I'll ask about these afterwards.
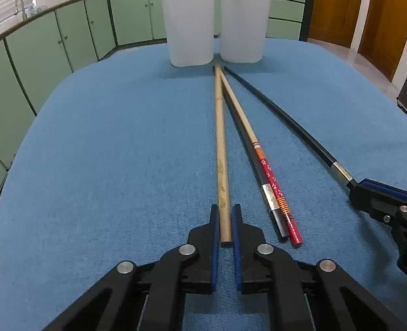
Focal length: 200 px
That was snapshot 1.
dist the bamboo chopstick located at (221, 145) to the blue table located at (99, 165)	4.1 inches
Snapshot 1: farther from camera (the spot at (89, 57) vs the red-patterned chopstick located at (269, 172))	The spot at (89, 57)
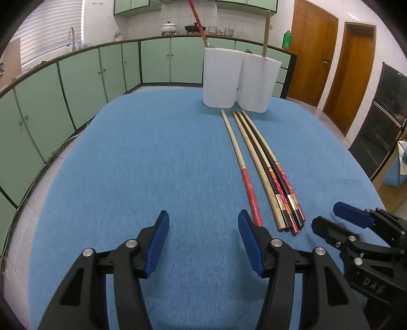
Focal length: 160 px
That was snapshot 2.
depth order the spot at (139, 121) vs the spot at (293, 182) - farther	The spot at (139, 121)
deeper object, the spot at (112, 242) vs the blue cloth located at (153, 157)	The blue cloth located at (153, 157)
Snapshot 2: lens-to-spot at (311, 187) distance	6.5 inches
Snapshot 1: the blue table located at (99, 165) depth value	6.2 inches
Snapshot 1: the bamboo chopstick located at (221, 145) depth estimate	6.2 inches
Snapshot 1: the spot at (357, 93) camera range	8.5 inches
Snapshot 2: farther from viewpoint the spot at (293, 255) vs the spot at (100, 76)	The spot at (100, 76)
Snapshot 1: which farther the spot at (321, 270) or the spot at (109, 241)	The spot at (109, 241)
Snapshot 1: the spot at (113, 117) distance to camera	7.9 inches
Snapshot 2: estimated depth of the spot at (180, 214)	5.3 inches
